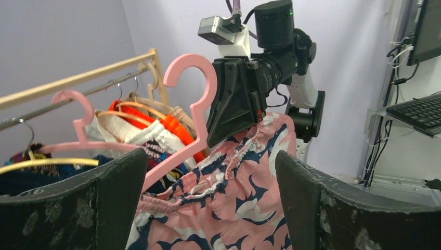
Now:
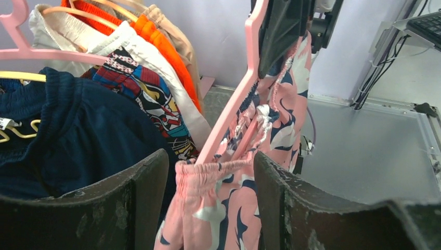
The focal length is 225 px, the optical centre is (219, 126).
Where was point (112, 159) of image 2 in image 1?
hidden
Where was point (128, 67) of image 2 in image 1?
[156, 153]
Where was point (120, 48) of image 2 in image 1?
[152, 139]
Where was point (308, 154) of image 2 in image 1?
hidden
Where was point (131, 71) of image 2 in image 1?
[158, 156]
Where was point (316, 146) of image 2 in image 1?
hidden
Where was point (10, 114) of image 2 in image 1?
hidden
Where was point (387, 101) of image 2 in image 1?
[396, 178]
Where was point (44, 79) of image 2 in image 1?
[97, 164]
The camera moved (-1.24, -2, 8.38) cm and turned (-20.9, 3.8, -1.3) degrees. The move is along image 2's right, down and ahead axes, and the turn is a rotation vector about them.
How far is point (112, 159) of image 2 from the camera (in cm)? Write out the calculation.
Match in image 1: hidden, so can't triangulate
Depth by eye ≈ 40.1 cm
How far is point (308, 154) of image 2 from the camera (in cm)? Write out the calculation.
Match in image 1: hidden, so can't triangulate
Depth by eye ≈ 74.0 cm
